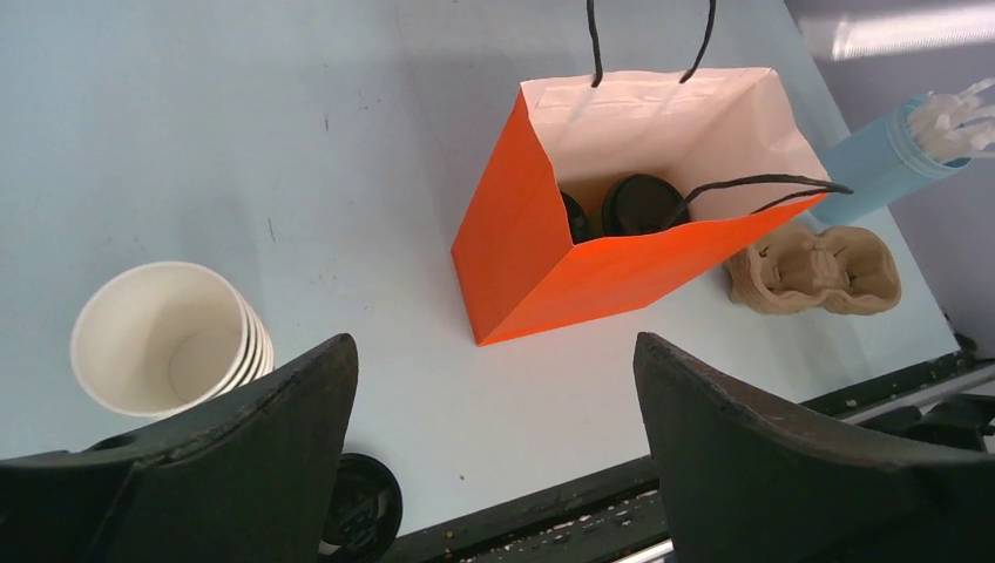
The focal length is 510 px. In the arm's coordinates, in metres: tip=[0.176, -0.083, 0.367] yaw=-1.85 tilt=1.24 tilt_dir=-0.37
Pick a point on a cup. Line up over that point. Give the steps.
Cup: pixel (170, 343)
Spot straight below the gripper: (405, 426)
Gap right in the picture ~ -0.178 m
Gap up in the picture ~ 0.048 m
Picture right, in the arm's axes = (cos(yaw), sin(yaw)) = (cos(-1.85), sin(-1.85)) = (-0.276, -0.961)
Picture up, in the arm's axes = (-sin(yaw), cos(yaw)) = (0.961, -0.276)
Move = gap right * picture right + gap up * picture up = -0.178 * (-0.276, -0.961) + 0.048 * (0.961, -0.276) = (0.095, 0.158) m
Goal = tip + move = (0.176, -0.083) + (0.095, 0.158) = (0.271, 0.075) m
Distance to move = sqrt(0.095**2 + 0.158**2) = 0.184 m
Lined up before moving (within 0.02 m)? 0.184 >= 0.02, so no
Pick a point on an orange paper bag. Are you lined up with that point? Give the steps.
Orange paper bag: pixel (699, 131)
Spot straight below the gripper: (405, 426)
Gap right in the picture ~ 0.230 m
Gap up in the picture ~ 0.244 m
Picture right, in the arm's axes = (cos(yaw), sin(yaw)) = (cos(-1.85), sin(-1.85)) = (-0.276, -0.961)
Picture up, in the arm's axes = (-sin(yaw), cos(yaw)) = (0.961, -0.276)
Move = gap right * picture right + gap up * picture up = 0.230 * (-0.276, -0.961) + 0.244 * (0.961, -0.276) = (0.171, -0.288) m
Goal = tip + move = (0.176, -0.083) + (0.171, -0.288) = (0.347, -0.371) m
Distance to move = sqrt(0.171**2 + (-0.288)**2) = 0.335 m
Lined up (within 0.02 m)? 0.335 >= 0.02, so no
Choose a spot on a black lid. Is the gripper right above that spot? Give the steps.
Black lid: pixel (644, 199)
Spot straight below the gripper: (405, 426)
Gap right in the picture ~ 0.196 m
Gap up in the picture ~ 0.197 m
Picture right, in the arm's axes = (cos(yaw), sin(yaw)) = (cos(-1.85), sin(-1.85)) = (-0.276, -0.961)
Picture up, in the arm's axes = (-sin(yaw), cos(yaw)) = (0.961, -0.276)
Move = gap right * picture right + gap up * picture up = 0.196 * (-0.276, -0.961) + 0.197 * (0.961, -0.276) = (0.135, -0.243) m
Goal = tip + move = (0.176, -0.083) + (0.135, -0.243) = (0.311, -0.326) m
Distance to move = sqrt(0.135**2 + (-0.243)**2) = 0.278 m
Lined up (within 0.02 m)? 0.278 >= 0.02, so no
